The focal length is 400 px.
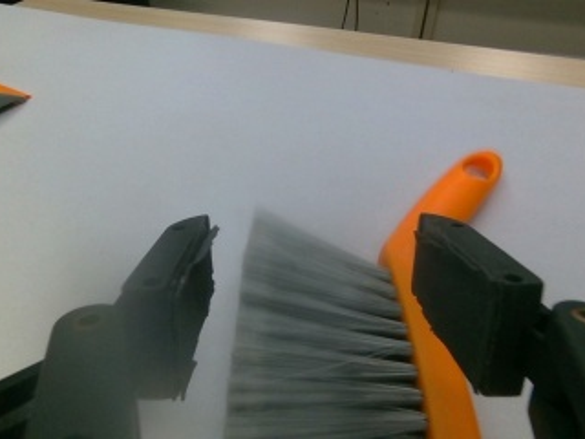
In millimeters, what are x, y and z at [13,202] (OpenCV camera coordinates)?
(-162, -10, 223)

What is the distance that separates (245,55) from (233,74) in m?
0.035

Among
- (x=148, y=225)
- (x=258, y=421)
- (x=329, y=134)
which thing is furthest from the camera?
(x=329, y=134)

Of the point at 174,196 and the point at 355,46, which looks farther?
the point at 355,46

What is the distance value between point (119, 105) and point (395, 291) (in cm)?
24.4

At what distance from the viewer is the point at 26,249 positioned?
0.648 ft

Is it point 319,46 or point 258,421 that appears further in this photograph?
point 319,46

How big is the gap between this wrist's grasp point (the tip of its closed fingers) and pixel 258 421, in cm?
6.4

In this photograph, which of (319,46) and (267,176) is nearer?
(267,176)

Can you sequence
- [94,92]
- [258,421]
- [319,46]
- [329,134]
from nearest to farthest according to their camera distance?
[258,421], [329,134], [94,92], [319,46]

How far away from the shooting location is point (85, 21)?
1.397ft

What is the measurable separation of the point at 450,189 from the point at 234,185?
0.117 metres

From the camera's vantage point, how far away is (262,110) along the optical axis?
283 millimetres

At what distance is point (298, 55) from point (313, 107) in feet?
0.282

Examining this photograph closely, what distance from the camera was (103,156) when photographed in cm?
25.1

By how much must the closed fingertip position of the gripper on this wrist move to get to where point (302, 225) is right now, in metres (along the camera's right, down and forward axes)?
(0.000, -0.005, 0.093)

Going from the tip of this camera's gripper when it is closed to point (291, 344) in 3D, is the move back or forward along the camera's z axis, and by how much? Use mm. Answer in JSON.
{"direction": "forward", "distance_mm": 45}

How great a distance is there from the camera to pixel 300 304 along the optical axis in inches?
6.72

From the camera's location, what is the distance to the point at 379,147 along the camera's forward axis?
25.0 centimetres

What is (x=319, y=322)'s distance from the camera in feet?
0.539

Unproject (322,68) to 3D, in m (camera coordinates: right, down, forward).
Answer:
(0.024, -0.124, 0.327)

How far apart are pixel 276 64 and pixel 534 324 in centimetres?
30.5

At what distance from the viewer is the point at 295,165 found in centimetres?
24.0

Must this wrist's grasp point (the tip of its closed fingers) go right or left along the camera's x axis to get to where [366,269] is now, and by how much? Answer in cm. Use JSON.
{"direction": "right", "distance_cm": 2.9}

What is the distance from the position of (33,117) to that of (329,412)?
0.292 m

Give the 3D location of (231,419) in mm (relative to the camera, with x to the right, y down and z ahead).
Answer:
(-22, 72, 141)

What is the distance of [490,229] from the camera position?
0.660ft
